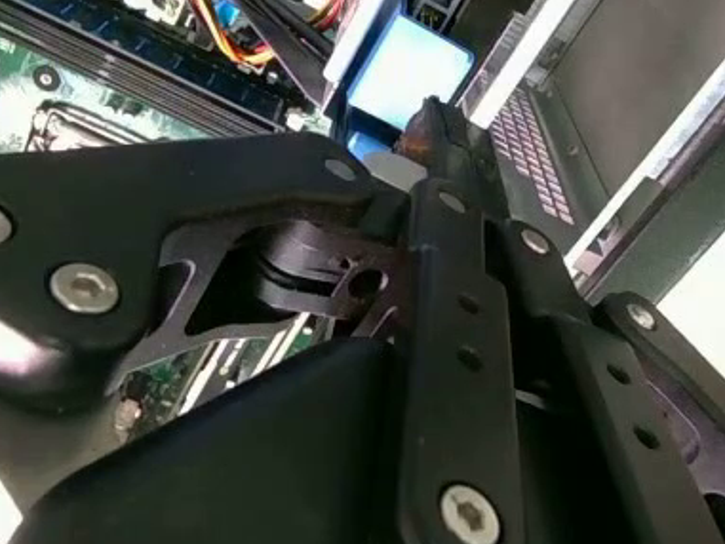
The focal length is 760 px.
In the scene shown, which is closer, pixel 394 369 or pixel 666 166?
pixel 394 369

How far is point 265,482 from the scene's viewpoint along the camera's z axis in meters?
0.069

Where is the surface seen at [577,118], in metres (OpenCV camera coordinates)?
(0.085, -0.060, 0.289)

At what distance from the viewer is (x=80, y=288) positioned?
0.072 m

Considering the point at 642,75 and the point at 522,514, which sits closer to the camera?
the point at 522,514

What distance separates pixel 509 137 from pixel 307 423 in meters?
0.205

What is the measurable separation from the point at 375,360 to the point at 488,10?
0.389 ft

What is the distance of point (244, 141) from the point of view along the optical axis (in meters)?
0.106

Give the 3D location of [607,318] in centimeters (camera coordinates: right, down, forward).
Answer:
(3.8, 0.7, 11.6)

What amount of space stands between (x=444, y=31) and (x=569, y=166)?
106 mm

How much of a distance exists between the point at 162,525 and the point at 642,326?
8.3cm

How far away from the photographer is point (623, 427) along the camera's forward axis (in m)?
0.085

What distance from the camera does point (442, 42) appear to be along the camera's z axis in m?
0.177

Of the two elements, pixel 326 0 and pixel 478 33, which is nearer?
pixel 478 33

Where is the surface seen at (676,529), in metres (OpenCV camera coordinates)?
(0.030, 0.025, 0.074)

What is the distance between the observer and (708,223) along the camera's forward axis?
0.184 meters

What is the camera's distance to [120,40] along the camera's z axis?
0.297 metres

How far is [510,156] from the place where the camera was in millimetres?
249

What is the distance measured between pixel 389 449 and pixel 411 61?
5.05 inches

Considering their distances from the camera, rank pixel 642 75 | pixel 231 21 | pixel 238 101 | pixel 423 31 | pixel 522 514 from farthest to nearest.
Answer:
pixel 238 101 > pixel 231 21 > pixel 642 75 > pixel 423 31 > pixel 522 514

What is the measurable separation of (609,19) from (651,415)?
0.810 feet

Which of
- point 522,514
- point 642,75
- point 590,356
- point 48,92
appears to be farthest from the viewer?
point 48,92

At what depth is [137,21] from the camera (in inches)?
12.07
